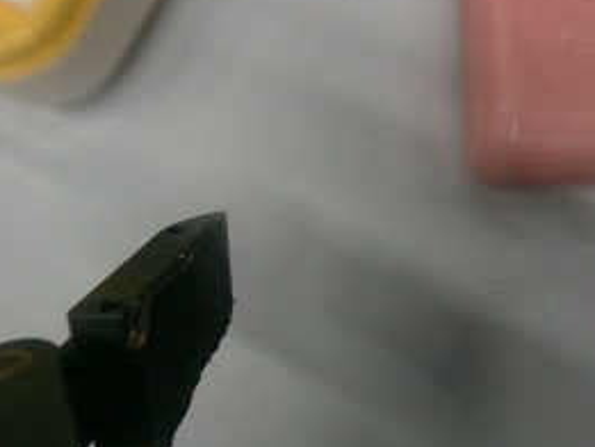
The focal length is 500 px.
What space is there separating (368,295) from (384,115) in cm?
5.3

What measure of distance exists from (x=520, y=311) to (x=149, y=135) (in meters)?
0.120

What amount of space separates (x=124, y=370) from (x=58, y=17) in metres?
0.095

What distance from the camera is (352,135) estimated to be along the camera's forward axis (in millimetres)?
145

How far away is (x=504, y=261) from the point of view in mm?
133

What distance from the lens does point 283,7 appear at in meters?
0.155

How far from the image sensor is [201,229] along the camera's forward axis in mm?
92

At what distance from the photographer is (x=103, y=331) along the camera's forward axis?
2.64 inches

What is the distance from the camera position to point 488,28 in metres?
0.118

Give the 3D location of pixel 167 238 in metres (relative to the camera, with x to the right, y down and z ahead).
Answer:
(-0.022, 0.003, 0.089)

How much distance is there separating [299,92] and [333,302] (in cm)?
6.3

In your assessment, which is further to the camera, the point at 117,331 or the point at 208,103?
the point at 208,103

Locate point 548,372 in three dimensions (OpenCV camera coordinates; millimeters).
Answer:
(68, 41, 127)

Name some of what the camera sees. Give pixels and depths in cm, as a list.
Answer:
- soap [571, 55]: 11.3 cm

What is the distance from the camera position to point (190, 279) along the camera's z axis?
0.084 m

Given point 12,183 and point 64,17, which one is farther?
point 12,183

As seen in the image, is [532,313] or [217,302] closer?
[217,302]

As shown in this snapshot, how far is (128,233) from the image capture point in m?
0.152
